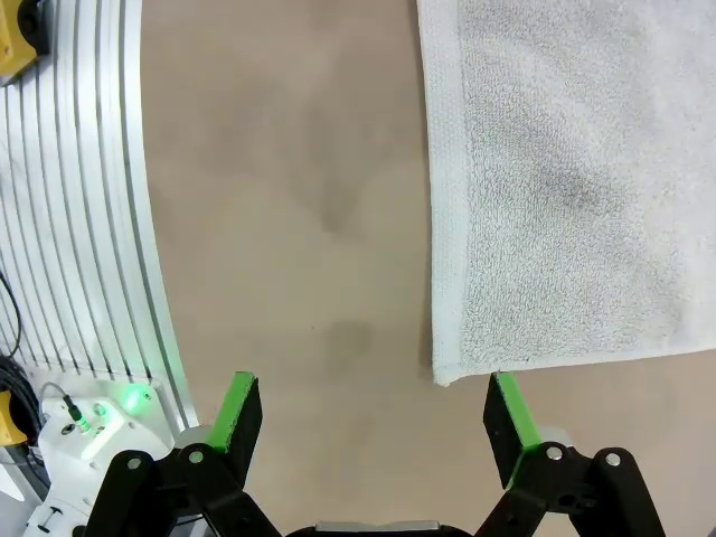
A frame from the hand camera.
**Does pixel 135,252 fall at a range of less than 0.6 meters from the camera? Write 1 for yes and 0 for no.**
1

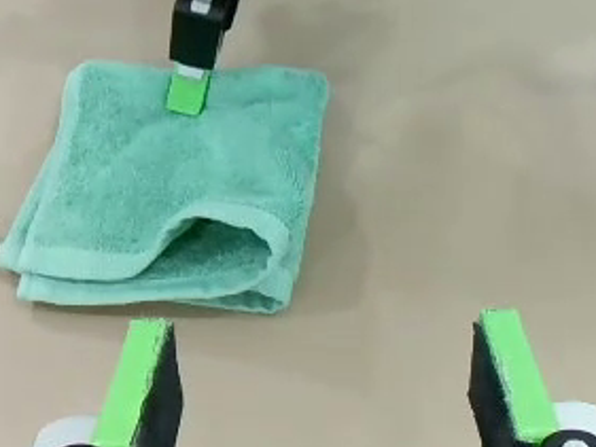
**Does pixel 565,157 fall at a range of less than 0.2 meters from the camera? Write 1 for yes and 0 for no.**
0

